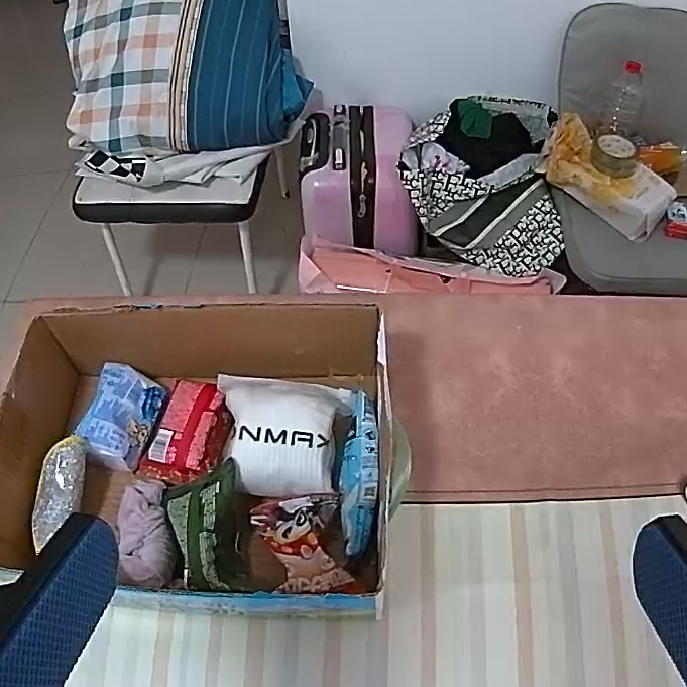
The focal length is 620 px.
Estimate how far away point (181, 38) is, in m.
1.068
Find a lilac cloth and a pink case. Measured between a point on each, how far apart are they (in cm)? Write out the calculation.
Lilac cloth: at (145, 532), depth ≈ 46.3 cm
Pink case: at (353, 200), depth ≈ 114.0 cm
Gap across the image ≈ 44.2 cm
Depth gap = 114.0 - 46.3 = 67.7 cm
Straight-line distance = √(gap across the image² + depth gap²) = √(44.2² + 67.7²) = 80.9 cm
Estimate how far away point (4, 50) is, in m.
2.576
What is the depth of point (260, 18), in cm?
110.5
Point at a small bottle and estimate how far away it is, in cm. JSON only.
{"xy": [621, 109], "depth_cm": 114.1}
